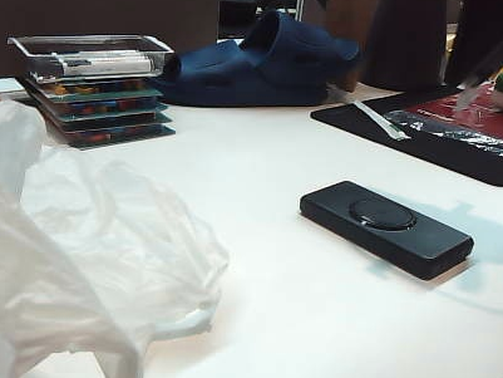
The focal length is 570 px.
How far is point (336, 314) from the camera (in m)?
0.392
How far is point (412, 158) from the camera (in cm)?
67.7
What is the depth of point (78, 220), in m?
0.386
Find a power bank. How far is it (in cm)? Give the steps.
Pixel: (404, 237)
Edges: (309, 193), (457, 263)
Span in the image = √((457 - 309)² + (263 - 193)²) = 164 px
True span ≈ 14.2 cm
Distance from the camera = focal length × true span / span in the image = 570 × 14.2 / 164 = 49.4 cm
